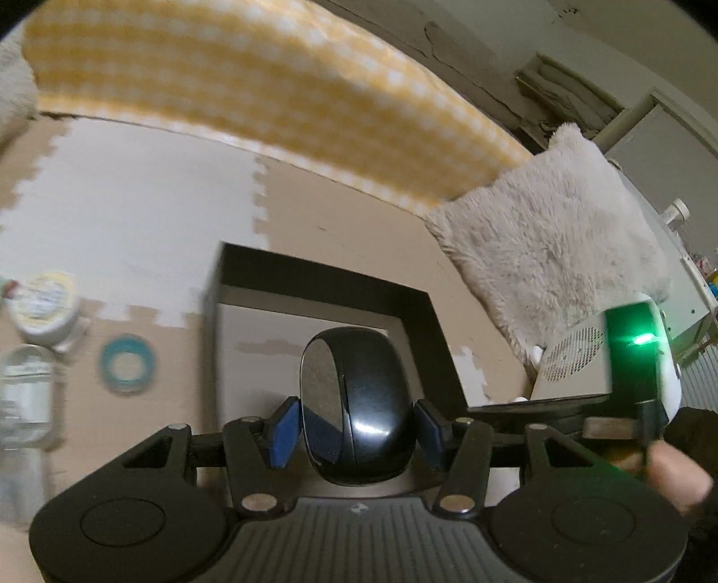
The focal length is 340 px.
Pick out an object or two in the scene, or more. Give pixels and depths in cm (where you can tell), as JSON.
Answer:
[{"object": "black box", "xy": [321, 280], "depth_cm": 26.8}, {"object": "tape ring", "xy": [127, 361]}, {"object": "round tub", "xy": [43, 310]}]

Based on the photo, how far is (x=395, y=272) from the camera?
438 mm

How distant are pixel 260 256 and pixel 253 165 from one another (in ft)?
0.805

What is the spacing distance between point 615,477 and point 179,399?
0.238 metres

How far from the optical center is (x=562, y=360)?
422mm

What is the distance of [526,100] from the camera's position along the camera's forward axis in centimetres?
157.1

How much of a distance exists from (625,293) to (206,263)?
0.581 m

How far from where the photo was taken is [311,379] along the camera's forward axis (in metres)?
0.150

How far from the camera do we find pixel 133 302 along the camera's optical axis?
218 millimetres

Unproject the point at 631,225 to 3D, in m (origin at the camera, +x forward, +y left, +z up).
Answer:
(0.391, -0.445, 0.167)

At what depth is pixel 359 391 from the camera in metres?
0.134

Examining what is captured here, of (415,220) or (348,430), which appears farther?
(415,220)

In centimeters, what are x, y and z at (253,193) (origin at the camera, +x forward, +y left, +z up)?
(36.5, 12.6, 16.2)

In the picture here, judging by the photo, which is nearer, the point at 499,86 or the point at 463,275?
the point at 463,275

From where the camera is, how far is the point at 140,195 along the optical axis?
0.268m

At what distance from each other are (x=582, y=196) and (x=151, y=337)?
59.3cm

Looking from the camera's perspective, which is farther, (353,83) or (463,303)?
(463,303)

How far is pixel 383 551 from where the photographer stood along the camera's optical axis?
0.157 ft
